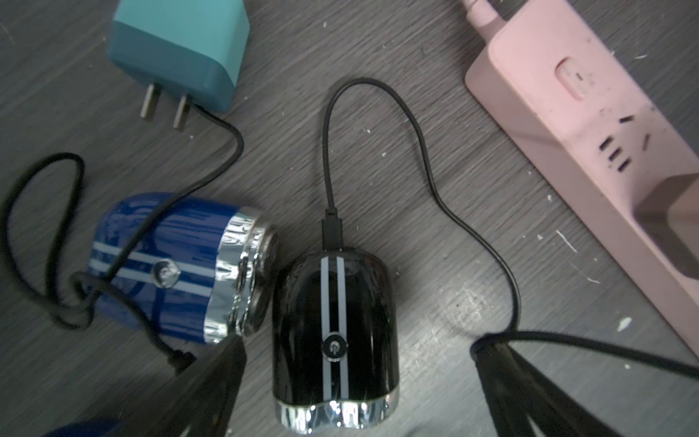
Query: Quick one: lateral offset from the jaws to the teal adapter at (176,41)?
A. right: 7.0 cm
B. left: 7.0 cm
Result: B.
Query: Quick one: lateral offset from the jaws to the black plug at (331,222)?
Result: Left: 1.1 cm
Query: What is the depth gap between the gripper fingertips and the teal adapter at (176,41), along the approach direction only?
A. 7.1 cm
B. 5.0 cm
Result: B.
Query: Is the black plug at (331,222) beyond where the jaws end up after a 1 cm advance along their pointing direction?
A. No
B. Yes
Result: B.
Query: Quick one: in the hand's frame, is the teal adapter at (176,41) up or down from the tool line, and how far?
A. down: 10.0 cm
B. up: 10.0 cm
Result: B.
